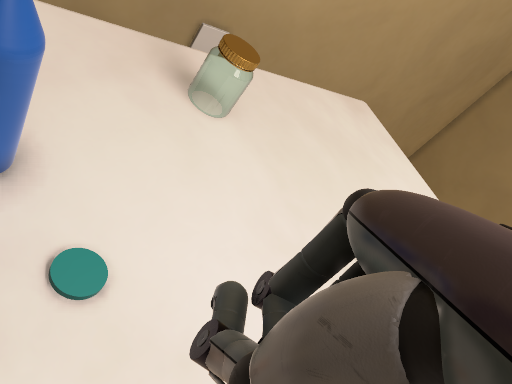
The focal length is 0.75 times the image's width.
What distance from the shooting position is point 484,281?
0.223 feet

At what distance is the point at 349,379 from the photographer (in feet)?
0.264

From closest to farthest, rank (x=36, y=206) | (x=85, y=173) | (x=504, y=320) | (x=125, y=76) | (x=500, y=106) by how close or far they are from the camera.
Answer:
(x=504, y=320)
(x=36, y=206)
(x=85, y=173)
(x=125, y=76)
(x=500, y=106)

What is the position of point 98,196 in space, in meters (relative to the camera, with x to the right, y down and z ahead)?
(-0.195, 0.006, 0.481)

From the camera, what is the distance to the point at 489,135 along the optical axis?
7.468ft

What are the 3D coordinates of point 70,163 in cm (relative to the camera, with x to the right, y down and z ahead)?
(-23.2, -3.6, 48.8)

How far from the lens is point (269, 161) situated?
0.752 meters

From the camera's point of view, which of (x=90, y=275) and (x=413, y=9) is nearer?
(x=90, y=275)

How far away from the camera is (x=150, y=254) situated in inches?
18.55

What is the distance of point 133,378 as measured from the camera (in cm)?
37.4

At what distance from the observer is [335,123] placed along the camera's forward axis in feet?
3.475

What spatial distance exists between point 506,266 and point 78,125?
0.557m

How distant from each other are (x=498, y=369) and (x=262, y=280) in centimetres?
11.0

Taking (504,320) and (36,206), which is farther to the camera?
(36,206)

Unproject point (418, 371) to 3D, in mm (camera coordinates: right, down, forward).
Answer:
(31, 34, 74)

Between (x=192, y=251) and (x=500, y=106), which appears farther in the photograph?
(x=500, y=106)

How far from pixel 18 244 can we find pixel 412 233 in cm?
41.0

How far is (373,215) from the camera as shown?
108mm

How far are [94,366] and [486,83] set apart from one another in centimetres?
247.0

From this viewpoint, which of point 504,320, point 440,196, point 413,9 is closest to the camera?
point 504,320

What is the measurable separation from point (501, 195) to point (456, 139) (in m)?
0.424

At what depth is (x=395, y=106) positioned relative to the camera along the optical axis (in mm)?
1996

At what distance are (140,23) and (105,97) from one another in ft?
1.835
